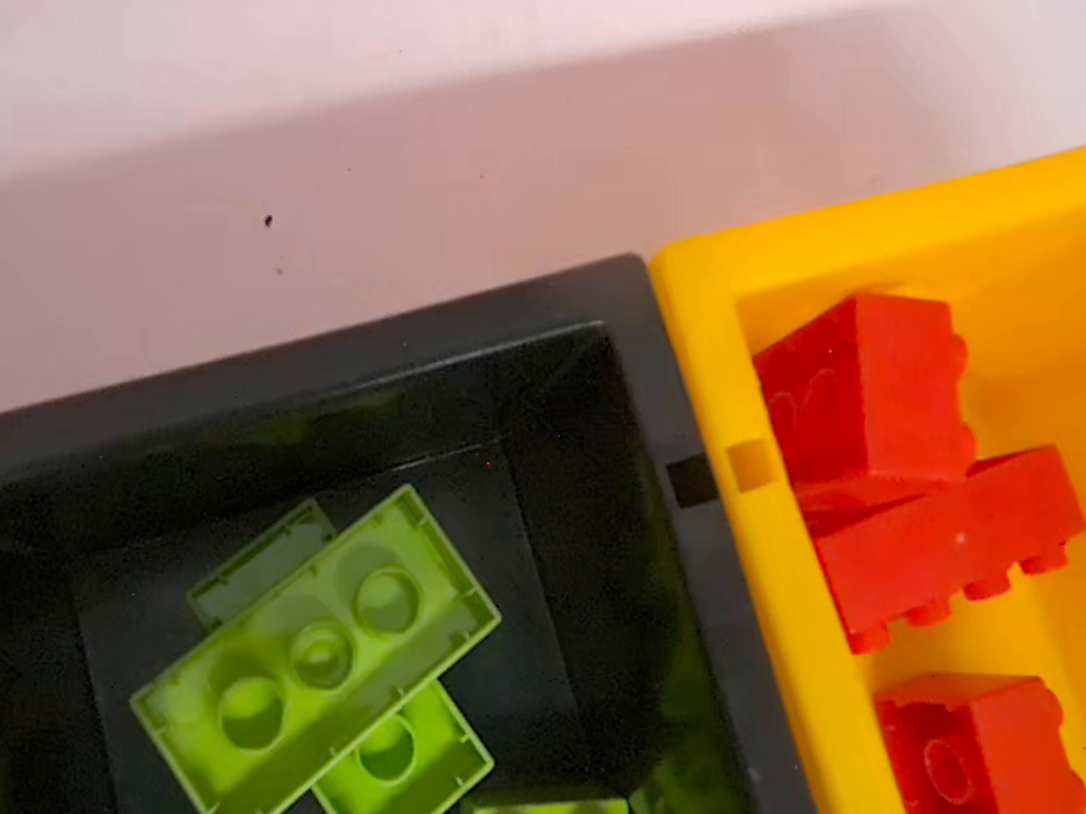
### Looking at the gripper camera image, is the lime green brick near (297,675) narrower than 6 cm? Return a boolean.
True

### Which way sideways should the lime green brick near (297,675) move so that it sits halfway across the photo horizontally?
right

